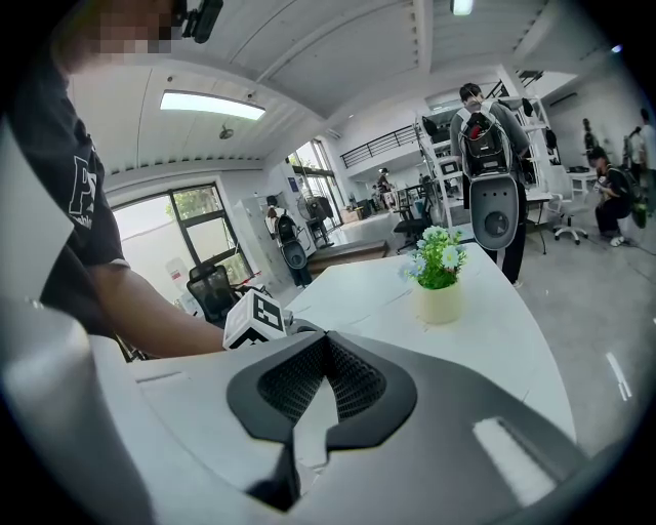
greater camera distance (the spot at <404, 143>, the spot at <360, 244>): the spot at <404, 143>
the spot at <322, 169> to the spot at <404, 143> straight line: 3.31 meters
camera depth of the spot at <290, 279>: 2.99 meters
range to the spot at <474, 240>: 1.72 meters
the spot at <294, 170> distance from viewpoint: 4.30 meters
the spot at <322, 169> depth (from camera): 4.96 meters
